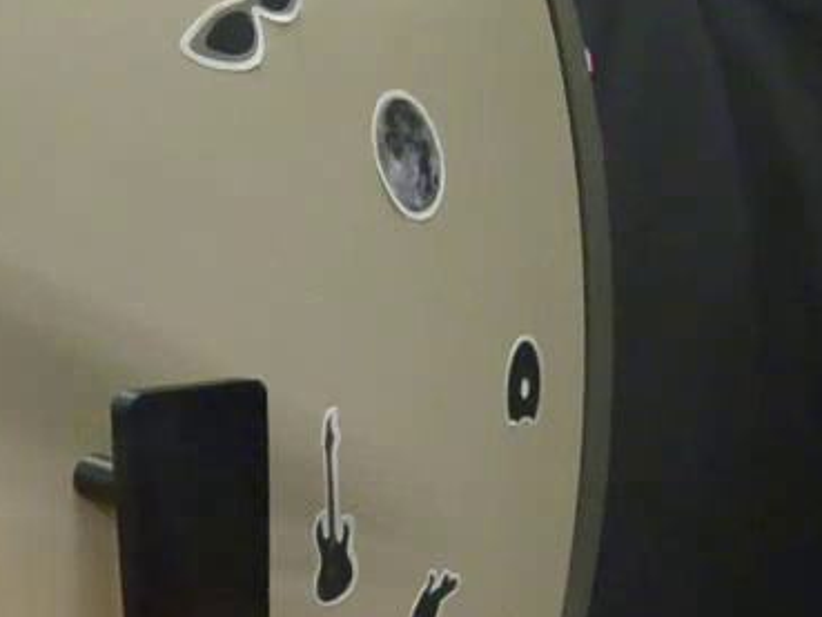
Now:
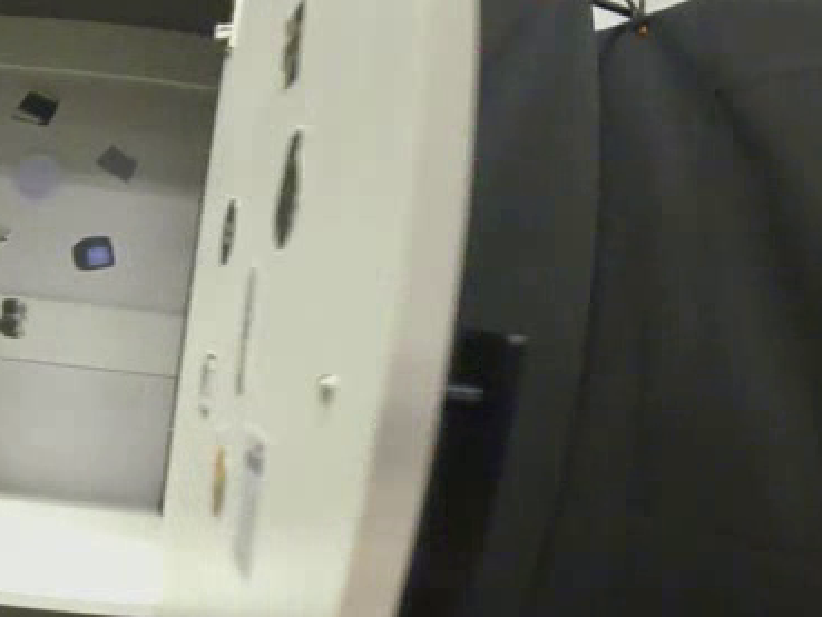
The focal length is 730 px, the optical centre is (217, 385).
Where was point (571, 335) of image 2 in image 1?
[740, 306]
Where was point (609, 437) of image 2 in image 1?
[787, 406]
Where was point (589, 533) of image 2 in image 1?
[780, 507]
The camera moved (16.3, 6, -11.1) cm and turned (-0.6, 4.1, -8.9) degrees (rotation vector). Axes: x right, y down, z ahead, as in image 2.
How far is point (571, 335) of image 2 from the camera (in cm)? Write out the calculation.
Same point in image 1: (740, 306)
Lens distortion: too large to triangulate
Depth by eye ≈ 100.4 cm
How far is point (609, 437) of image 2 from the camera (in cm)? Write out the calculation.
Same point in image 1: (787, 406)
Lens distortion: too large to triangulate
Depth by eye ≈ 101.3 cm
